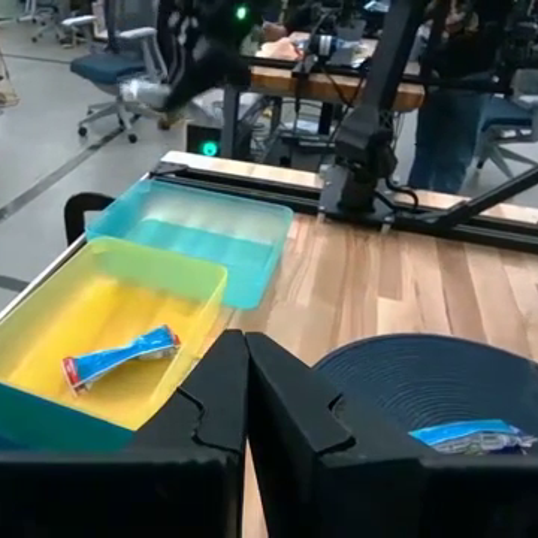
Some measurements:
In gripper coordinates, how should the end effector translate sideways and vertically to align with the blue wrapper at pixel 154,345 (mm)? 69 millimeters left, 204 millimeters down
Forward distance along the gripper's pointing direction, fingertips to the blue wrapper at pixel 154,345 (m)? 0.381 meters
